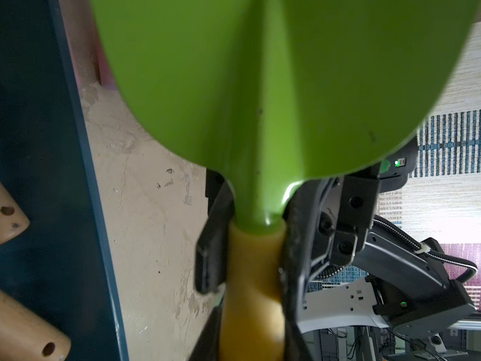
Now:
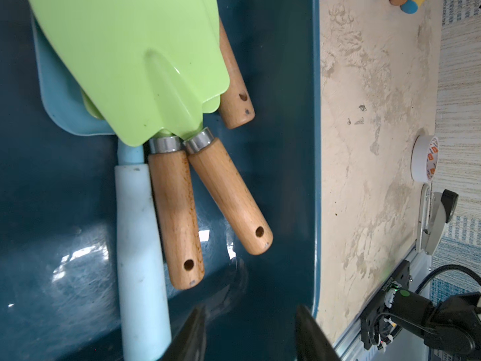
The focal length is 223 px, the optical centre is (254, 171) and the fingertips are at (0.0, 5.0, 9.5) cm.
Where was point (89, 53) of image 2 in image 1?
out of view
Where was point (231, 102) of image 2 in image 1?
out of view
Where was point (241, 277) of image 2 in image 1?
out of view
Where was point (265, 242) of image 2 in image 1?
[58, 356]
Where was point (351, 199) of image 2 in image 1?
[172, 252]
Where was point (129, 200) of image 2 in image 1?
out of view
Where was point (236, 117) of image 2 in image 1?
out of view
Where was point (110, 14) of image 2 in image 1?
out of view
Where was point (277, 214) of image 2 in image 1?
[76, 314]
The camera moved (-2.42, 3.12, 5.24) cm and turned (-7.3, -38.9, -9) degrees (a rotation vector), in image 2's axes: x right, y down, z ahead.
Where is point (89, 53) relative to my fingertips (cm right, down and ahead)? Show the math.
In image 1: out of view, so can't triangulate
Estimated depth ≈ 9.5 cm
Right of the camera ≈ -7.0 cm
Down from the camera ≈ -4.7 cm
Offset = (right, down, depth) - fingertips = (-7.0, -4.7, 9.5) - (0.0, 5.0, 9.5) = (-7.0, -9.7, 0.0) cm
Would closing now pinch that exact spot? no
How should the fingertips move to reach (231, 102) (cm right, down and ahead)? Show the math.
In image 1: out of view, so can't triangulate
Estimated depth ≈ 14.4 cm
Right of the camera ≈ -1.4 cm
Down from the camera ≈ -4.2 cm
Offset = (right, down, depth) - fingertips = (-1.4, -4.2, 14.4) - (0.0, 5.0, 9.5) = (-1.4, -9.2, 4.9) cm
Would closing now pinch that exact spot? no
